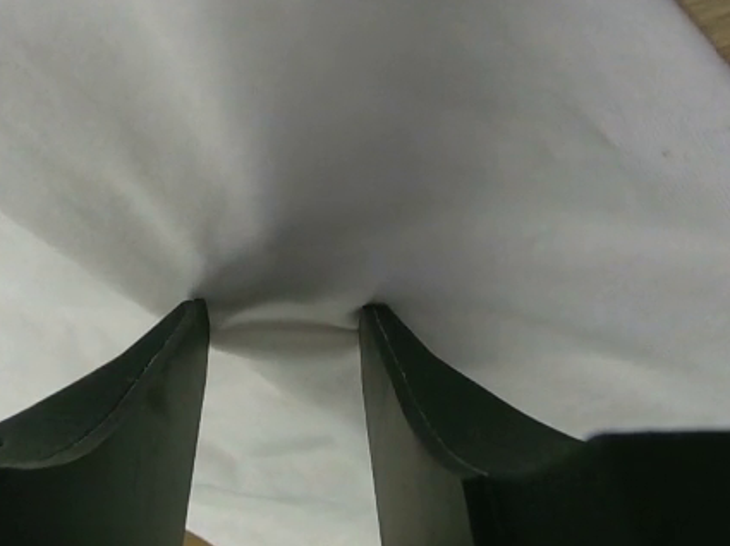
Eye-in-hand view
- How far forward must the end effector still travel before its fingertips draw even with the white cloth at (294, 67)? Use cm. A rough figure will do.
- 1 cm
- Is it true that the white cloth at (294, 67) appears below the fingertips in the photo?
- no
